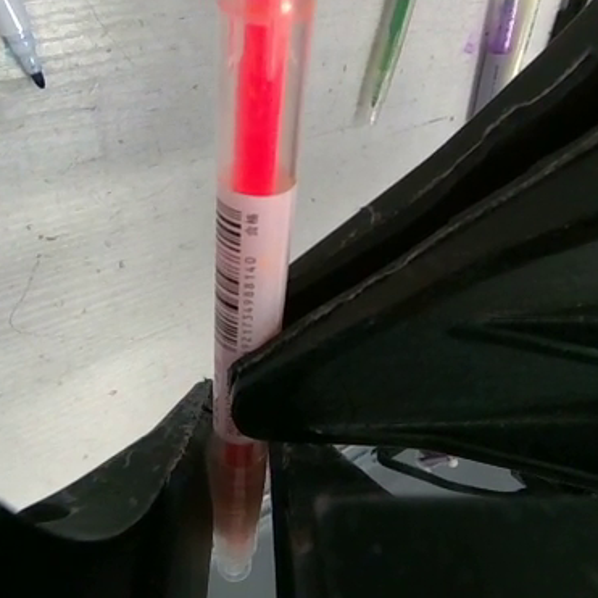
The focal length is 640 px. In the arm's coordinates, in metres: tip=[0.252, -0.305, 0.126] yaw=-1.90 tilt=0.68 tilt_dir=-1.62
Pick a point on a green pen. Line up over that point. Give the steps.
Green pen: pixel (398, 10)
Spot straight below the gripper: (53, 208)
Offset right in the image ≈ 0.155 m
Offset up in the image ≈ 0.041 m
Image right, in the arm's axes = (cos(yaw), sin(yaw)) = (cos(-1.90), sin(-1.90)) = (-0.323, -0.946)
Image up, in the arm's axes = (-sin(yaw), cos(yaw)) = (0.946, -0.323)
Move = offset right * image right + offset up * image up = 0.155 * (-0.323, -0.946) + 0.041 * (0.946, -0.323) = (-0.011, -0.160) m
Target = tip + move = (0.252, -0.305) + (-0.011, -0.160) = (0.241, -0.465) m
Length of the move = sqrt((-0.011)^2 + (-0.160)^2) = 0.160 m
Already lined up (within 0.02 m)? 0.160 >= 0.02, so no
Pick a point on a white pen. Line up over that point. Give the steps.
White pen: pixel (18, 31)
Spot straight below the gripper: (53, 208)
Offset right in the image ≈ 0.001 m
Offset up in the image ≈ 0.058 m
Image right, in the arm's axes = (cos(yaw), sin(yaw)) = (cos(-1.90), sin(-1.90)) = (-0.323, -0.946)
Image up, in the arm's axes = (-sin(yaw), cos(yaw)) = (0.946, -0.323)
Move = offset right * image right + offset up * image up = 0.001 * (-0.323, -0.946) + 0.058 * (0.946, -0.323) = (0.055, -0.020) m
Target = tip + move = (0.252, -0.305) + (0.055, -0.020) = (0.307, -0.325) m
Length of the move = sqrt(0.055^2 + (-0.020)^2) = 0.059 m
Already lined up (within 0.02 m)? 0.059 >= 0.02, so no
